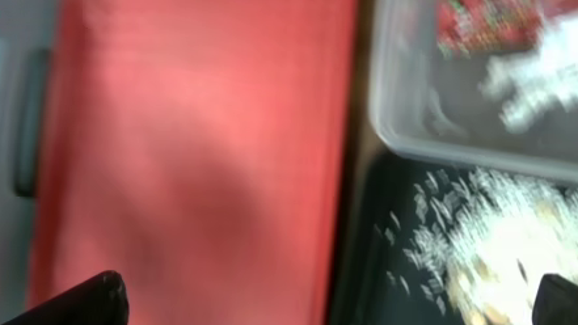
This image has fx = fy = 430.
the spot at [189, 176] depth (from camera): 38.3cm.
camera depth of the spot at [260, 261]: 35.7cm.
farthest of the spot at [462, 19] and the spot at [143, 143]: The spot at [143, 143].
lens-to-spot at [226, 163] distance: 36.8cm.
